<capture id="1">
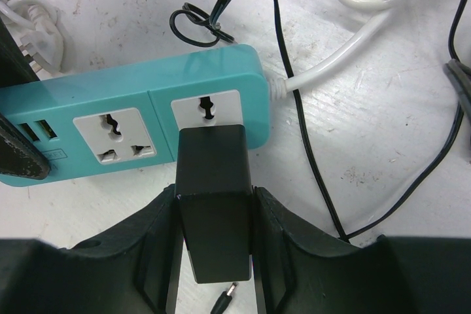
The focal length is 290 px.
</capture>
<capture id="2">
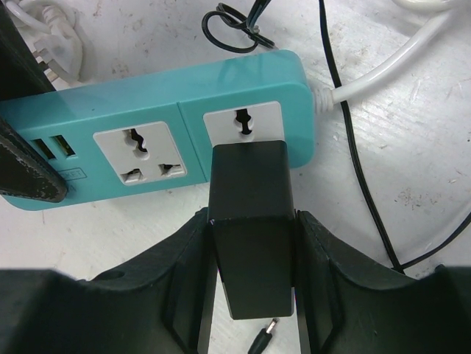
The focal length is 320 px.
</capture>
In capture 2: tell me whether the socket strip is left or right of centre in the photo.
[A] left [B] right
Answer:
A
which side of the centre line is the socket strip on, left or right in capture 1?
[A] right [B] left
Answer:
B
